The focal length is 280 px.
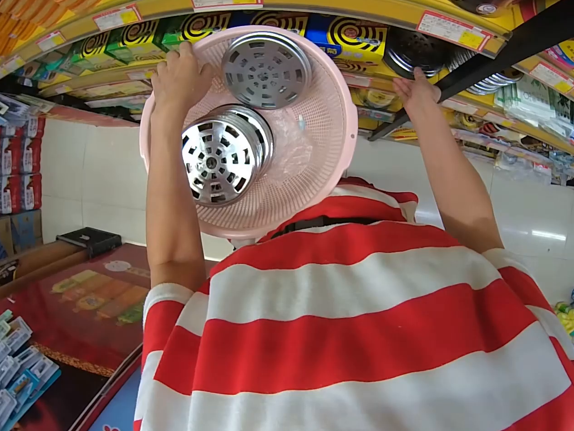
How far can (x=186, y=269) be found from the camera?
31.2 centimetres

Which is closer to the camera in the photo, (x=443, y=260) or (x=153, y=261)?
(x=443, y=260)

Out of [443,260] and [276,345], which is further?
[443,260]

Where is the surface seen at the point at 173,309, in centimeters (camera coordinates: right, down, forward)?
(-11.3, 8.8, 24.5)

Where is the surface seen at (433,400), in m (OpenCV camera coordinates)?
(0.083, 0.112, 0.123)

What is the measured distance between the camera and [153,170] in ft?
1.017

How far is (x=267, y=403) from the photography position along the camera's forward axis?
153mm

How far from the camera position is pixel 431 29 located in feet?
0.823

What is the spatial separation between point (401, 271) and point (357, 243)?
0.059 meters

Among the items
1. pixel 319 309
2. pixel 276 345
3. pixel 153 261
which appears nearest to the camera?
pixel 276 345

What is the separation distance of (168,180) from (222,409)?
245 millimetres

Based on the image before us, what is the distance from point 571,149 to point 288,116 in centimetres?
74.1

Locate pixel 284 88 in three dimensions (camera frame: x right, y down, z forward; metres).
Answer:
(-0.009, -0.200, 0.411)

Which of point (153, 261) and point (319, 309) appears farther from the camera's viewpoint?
point (153, 261)

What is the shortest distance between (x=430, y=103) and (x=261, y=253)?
0.337m

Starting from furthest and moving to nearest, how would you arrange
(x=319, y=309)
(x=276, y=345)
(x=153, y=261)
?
(x=153, y=261)
(x=319, y=309)
(x=276, y=345)

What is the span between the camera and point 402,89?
458 millimetres

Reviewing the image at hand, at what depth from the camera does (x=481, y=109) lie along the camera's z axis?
0.484 metres

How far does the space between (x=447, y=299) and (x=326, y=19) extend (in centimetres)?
45.4

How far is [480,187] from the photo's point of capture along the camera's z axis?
31.1 centimetres

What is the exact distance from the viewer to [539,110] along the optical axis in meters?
0.392

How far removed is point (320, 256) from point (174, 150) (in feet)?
0.682

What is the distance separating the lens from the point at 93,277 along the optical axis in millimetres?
1007
